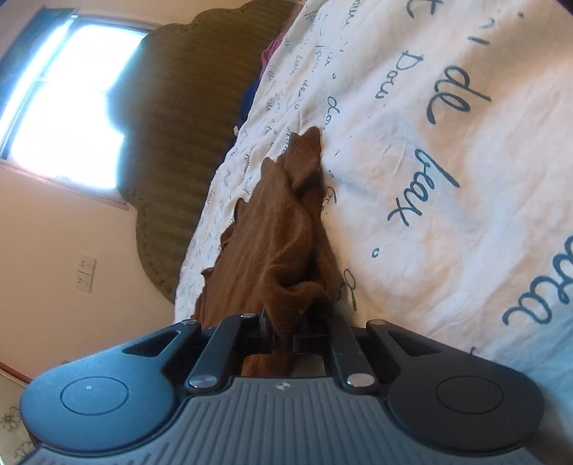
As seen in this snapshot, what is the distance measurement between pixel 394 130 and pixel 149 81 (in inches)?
60.01

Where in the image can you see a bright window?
(61, 100)

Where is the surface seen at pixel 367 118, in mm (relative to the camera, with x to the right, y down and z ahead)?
(44, -65, 128)

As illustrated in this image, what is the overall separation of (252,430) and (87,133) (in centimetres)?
160.7

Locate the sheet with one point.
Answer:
(448, 143)

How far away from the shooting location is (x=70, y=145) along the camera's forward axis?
1.035 metres

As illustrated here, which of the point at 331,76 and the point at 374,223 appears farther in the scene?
the point at 331,76

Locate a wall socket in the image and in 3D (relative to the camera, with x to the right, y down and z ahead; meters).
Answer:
[86, 275], at (-0.973, 0.179, 1.038)

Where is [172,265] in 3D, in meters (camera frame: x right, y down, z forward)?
(-0.518, 0.122, 1.155)

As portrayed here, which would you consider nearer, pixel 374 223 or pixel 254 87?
pixel 374 223

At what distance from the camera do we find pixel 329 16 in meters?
0.210

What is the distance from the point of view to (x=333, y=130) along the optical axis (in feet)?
0.553

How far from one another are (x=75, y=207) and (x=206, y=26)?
1333mm

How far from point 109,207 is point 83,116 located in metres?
0.595

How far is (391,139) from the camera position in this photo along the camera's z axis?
10.5 cm

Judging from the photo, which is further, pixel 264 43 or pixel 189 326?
pixel 264 43

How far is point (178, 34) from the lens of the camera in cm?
117.8

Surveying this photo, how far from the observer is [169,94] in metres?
1.170

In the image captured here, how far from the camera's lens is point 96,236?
3.518 feet

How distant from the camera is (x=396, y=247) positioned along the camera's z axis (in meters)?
0.090
